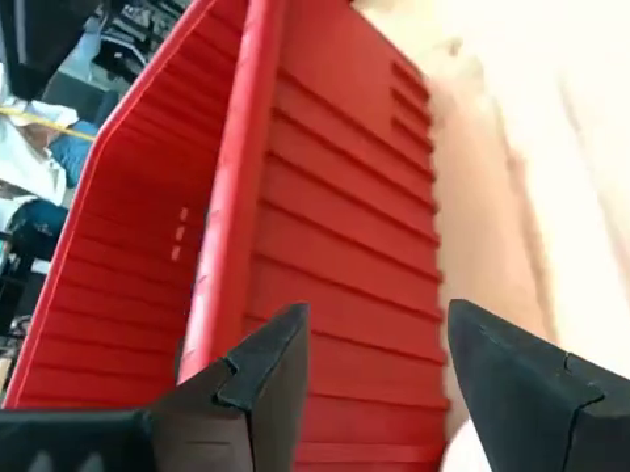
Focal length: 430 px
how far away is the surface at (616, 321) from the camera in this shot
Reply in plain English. 233 millimetres, roughly.
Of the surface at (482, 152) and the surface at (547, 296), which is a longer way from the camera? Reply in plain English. The surface at (482, 152) is farther.
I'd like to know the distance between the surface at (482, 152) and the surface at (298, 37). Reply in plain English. approx 173 millimetres
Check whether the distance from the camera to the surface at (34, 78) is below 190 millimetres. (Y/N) N
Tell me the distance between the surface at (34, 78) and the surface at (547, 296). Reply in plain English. About 338 millimetres.
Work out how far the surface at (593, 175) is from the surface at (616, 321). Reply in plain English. Looks like 99 millimetres.
